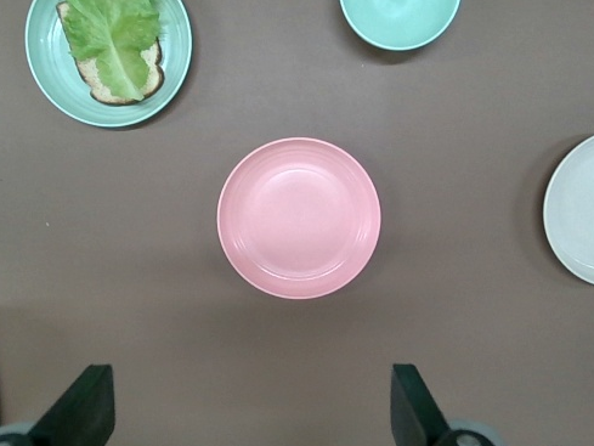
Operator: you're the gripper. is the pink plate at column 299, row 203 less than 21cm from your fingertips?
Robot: No
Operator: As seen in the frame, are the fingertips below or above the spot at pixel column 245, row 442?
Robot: Above
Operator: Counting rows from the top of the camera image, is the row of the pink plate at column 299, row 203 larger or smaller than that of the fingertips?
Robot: Smaller
